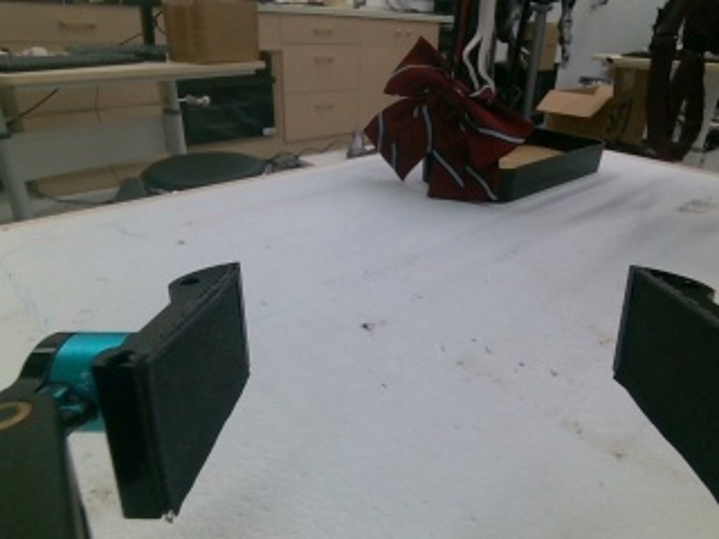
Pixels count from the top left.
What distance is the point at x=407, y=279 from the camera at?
11.2 inches
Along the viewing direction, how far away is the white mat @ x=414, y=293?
10.6 inches
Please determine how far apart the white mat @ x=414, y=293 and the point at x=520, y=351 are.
2.7 inches
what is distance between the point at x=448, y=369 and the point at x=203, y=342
5.8 inches
